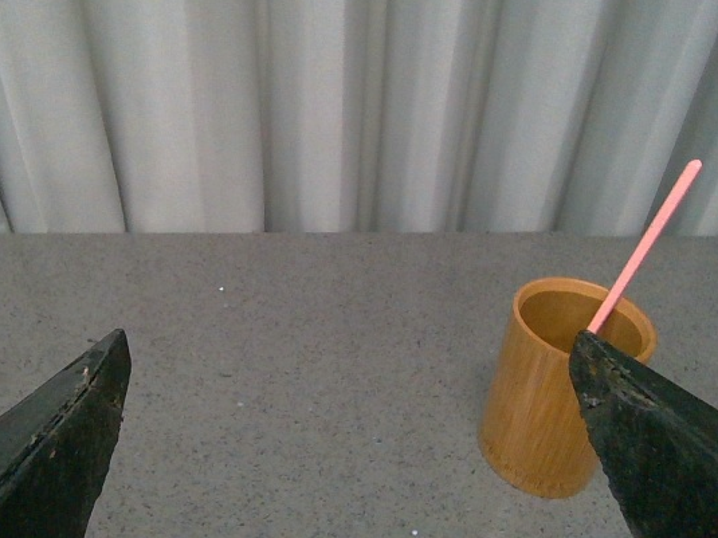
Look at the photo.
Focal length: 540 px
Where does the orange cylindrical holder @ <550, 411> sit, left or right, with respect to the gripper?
I'd say right.

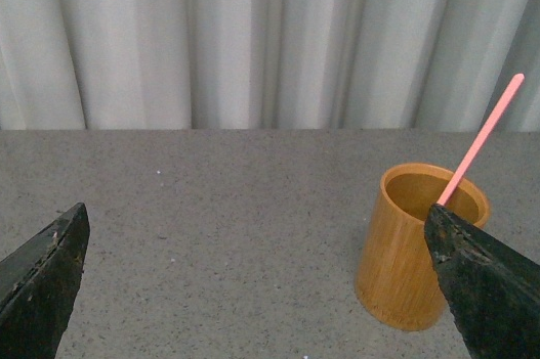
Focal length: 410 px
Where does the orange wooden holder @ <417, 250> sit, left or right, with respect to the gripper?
I'd say right.

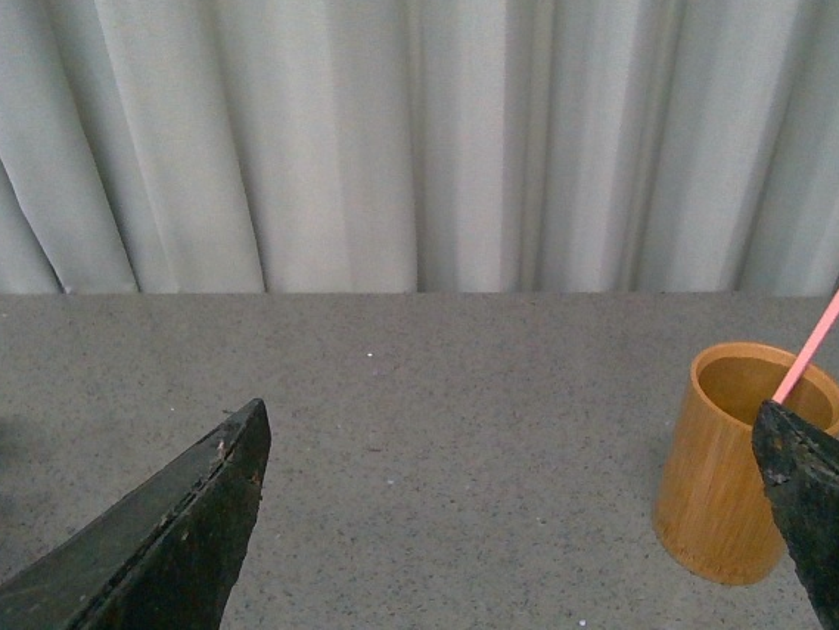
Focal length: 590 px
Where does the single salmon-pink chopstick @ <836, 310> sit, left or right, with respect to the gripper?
I'd say right.

